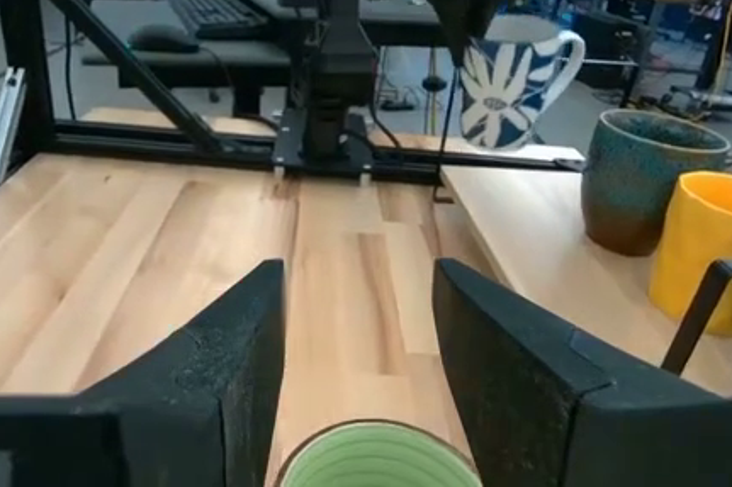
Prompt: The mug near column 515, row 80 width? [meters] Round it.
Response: 0.12 m

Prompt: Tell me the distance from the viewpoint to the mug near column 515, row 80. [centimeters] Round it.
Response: 48 cm

